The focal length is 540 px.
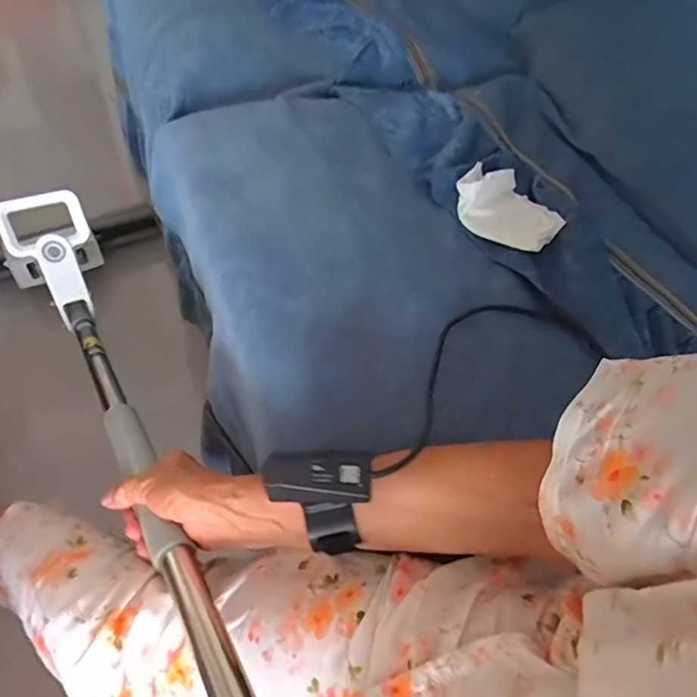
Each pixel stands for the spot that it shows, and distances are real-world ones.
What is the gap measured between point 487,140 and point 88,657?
0.685 m

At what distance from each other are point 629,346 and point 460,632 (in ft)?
1.035

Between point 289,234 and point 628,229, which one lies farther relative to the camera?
point 628,229

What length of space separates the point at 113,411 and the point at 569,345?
1.486 feet

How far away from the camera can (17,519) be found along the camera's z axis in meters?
0.515

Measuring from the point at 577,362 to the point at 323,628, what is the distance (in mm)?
320

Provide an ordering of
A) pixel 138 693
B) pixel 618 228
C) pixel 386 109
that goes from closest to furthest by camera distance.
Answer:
pixel 138 693 → pixel 618 228 → pixel 386 109

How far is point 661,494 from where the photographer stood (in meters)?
0.220

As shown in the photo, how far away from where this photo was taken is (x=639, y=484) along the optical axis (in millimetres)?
235

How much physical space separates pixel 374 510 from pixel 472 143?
0.489 m

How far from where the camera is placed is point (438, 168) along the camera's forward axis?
62.7cm

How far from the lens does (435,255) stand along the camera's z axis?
55.5 centimetres

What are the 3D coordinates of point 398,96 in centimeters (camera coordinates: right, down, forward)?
(7.3, -36.4, 77.3)

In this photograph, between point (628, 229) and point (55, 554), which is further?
point (628, 229)

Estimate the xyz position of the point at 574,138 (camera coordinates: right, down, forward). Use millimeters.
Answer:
(308, -287, 732)

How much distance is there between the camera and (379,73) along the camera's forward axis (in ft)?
2.647

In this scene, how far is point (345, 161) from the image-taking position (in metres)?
0.631

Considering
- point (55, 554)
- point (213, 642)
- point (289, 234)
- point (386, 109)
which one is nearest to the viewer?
point (213, 642)

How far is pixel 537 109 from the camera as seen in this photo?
2.465 ft

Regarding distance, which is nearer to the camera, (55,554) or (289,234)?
(55,554)

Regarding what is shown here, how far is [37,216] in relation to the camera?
0.704 metres

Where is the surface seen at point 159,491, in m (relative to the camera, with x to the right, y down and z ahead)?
(-0.142, 0.108, 0.404)

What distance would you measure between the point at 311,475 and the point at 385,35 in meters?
0.750
